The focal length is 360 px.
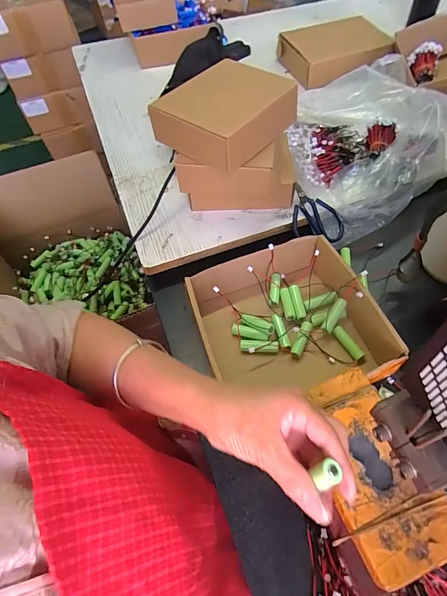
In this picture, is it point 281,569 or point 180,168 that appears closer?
point 281,569

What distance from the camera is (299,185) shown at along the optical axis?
56.6cm

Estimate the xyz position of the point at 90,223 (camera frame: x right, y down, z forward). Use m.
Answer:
(-0.317, -0.182, 0.864)

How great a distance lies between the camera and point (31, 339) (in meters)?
0.30

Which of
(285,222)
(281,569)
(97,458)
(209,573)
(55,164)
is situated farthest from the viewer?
(55,164)

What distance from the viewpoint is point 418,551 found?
267 mm

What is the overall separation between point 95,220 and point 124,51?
1.612 feet

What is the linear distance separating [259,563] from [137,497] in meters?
0.19

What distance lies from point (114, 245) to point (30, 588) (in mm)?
756

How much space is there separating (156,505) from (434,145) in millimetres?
597

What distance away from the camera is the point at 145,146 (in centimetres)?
69.8

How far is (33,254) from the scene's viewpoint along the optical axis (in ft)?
2.79

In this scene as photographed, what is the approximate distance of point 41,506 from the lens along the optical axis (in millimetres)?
196

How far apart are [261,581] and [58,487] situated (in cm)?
24.4

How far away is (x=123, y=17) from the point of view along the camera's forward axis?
0.90 meters

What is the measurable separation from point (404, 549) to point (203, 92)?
521mm

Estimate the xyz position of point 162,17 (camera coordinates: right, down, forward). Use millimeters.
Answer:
(-151, -699, 850)

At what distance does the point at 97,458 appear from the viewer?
23.8cm

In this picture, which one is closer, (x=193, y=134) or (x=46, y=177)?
(x=193, y=134)

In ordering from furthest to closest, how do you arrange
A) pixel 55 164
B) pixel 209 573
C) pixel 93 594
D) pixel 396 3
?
pixel 396 3, pixel 55 164, pixel 209 573, pixel 93 594

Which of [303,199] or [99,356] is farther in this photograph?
[303,199]

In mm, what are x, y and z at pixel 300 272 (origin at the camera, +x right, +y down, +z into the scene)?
(119, -41, 537)

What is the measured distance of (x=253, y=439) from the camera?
0.845 feet
